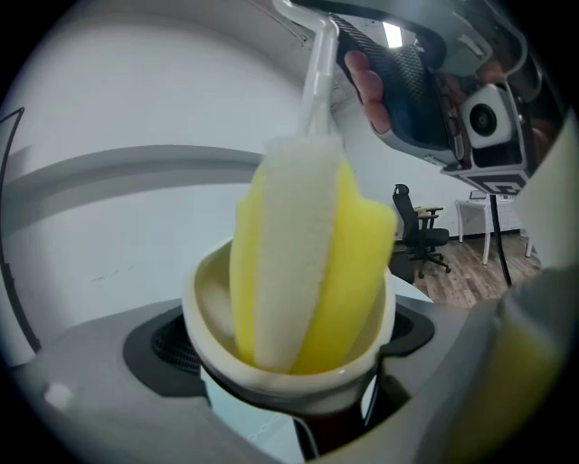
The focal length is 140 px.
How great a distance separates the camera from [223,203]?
82.6cm

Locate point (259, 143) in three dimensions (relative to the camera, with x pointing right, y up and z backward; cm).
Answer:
(-22.6, 63.4, -89.7)

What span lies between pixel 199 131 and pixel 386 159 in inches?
116.03

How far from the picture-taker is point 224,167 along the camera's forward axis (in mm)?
849

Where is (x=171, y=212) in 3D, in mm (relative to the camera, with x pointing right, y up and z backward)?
(-630, 92, -591)

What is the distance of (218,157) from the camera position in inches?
30.00

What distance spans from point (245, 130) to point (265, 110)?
0.41 m

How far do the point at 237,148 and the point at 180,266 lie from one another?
30.35 inches

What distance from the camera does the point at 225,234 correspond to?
820 mm

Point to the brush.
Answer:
(298, 264)

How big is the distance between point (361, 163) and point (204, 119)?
282.8 centimetres

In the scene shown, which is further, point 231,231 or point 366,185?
point 366,185

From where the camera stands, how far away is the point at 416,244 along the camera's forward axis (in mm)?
1415

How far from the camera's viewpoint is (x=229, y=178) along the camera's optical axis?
873 millimetres

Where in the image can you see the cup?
(282, 389)

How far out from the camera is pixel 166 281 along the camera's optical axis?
53.3 cm

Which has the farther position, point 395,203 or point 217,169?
point 395,203

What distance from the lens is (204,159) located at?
0.73 m
